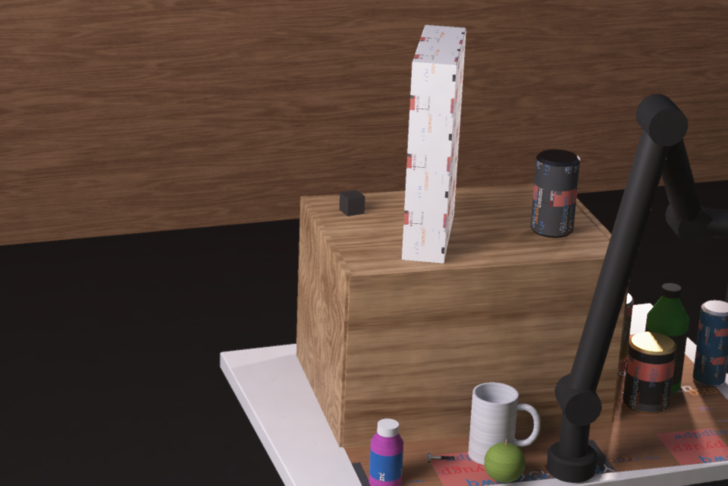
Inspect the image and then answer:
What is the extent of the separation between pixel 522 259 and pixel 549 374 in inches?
7.67

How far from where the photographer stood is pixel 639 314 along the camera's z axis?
119.90 inches

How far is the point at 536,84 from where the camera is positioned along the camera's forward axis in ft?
16.52

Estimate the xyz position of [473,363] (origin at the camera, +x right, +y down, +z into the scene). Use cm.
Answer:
(16.3, 17.9, 257.3)

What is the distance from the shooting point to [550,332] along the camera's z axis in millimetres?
2586

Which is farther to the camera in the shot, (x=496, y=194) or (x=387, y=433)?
(x=496, y=194)

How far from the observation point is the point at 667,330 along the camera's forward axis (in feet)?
8.96

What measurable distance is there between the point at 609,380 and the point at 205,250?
87.83 inches

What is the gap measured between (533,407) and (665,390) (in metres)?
0.28

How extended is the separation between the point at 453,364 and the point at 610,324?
10.29 inches

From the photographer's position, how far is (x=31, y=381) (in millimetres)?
3990

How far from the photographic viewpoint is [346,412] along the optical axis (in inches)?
100.48

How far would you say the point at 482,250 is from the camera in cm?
257.0

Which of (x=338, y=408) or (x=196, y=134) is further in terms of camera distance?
(x=196, y=134)

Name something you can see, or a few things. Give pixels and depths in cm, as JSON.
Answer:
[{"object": "box", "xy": [433, 143], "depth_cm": 244.7}]

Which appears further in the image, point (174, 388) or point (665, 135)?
point (174, 388)

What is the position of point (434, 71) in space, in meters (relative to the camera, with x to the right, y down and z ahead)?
(0.098, -0.238, 2.406)

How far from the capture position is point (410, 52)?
486.5 centimetres
